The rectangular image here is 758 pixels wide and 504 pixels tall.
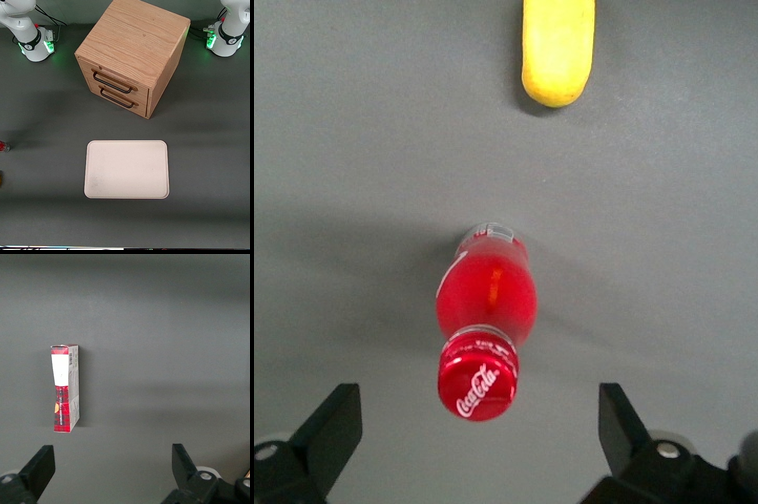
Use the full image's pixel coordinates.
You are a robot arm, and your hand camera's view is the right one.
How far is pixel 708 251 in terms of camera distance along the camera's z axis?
1.013 ft

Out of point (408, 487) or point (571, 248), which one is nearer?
point (571, 248)

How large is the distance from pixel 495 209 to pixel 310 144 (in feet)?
0.45

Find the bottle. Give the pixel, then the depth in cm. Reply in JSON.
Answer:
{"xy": [484, 327], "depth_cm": 14.1}

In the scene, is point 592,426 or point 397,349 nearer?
point 397,349

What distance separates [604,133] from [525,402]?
0.22 meters

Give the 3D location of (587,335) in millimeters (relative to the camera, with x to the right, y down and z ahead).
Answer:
(64, 66, 321)

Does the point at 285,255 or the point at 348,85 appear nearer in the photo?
the point at 348,85

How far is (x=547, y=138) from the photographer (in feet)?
0.94

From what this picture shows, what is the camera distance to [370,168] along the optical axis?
28.7 cm

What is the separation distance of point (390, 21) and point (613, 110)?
16.3 centimetres

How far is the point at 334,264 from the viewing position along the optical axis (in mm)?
302

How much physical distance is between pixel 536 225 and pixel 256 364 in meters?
0.25

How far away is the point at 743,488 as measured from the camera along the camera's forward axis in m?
0.09

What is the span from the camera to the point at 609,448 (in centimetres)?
12.3

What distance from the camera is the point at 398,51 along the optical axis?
0.889 ft

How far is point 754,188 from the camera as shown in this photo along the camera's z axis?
0.30 m

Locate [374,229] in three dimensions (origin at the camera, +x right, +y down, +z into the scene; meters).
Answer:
(-0.097, -0.017, 0.297)
